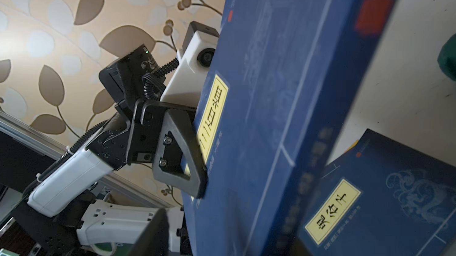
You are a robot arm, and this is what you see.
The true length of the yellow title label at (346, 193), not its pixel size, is 9.3 centimeters.
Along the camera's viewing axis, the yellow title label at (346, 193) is 29.5 centimeters out.
